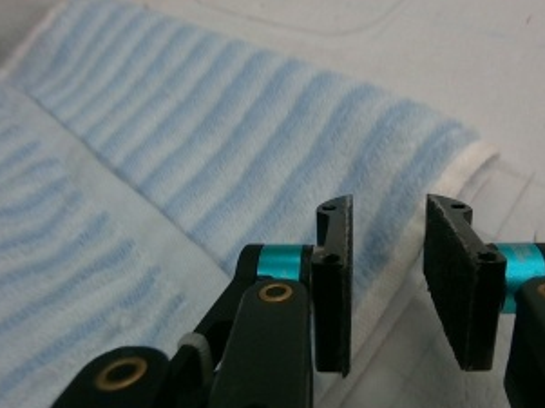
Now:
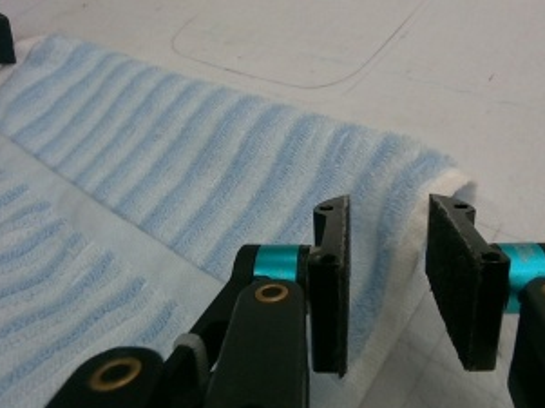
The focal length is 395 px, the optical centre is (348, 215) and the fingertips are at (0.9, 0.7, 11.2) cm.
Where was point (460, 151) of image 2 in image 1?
[491, 99]
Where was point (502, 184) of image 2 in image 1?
[536, 131]
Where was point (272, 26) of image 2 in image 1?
out of view
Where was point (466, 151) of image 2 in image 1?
[497, 99]
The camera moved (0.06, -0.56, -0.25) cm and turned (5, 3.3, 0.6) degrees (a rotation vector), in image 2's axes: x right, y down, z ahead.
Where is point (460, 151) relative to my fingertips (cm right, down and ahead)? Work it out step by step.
Match in image 1: (491, 99)
Lens distortion: small
Corrected for the turn = (491, 99) rotated by (-5, -3.3, -0.6) degrees = (462, 136)
Disparity in y = 136 − 151 = -15 px
Pixels from centre = 136 − 215 = -79 px
Depth = (focal length × move down − pixels from centre × move ahead) ÷ disparity = (395 × (-0.56) − (-79) × (-0.25)) ÷ (-15) = (-221.2 − 19.75) ÷ (-15) = -240.95 ÷ (-15) = 16.1 cm
Right of the camera = (x − centre x) × depth ÷ focal length = (460 − 348) × 16.1 ÷ 395 = 4.6 cm
Down from the camera = (y − centre y) × depth ÷ focal length = (151 − 215) × 16.1 ÷ 395 = -2.6 cm
Offset = (right, down, depth) − fingertips = (4.6, -2.6, 16.1) − (0.9, 0.7, 11.2) = (3.7, -3.3, 4.9) cm
Between the fingers? no
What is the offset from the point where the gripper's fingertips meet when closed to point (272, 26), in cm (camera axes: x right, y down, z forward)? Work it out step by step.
Match in image 1: out of view, so can't triangulate
Depth ≈ 23.3 cm
Right of the camera = (x − centre x) × depth ÷ focal length = (272 − 348) × 23.3 ÷ 395 = -4.5 cm
Down from the camera = (y − centre y) × depth ÷ focal length = (26 − 215) × 23.3 ÷ 395 = -11.1 cm
Offset = (right, down, depth) − fingertips = (-4.5, -11.1, 23.3) − (0.9, 0.7, 11.2) = (-5.4, -11.8, 12.1) cm
Between the fingers? no
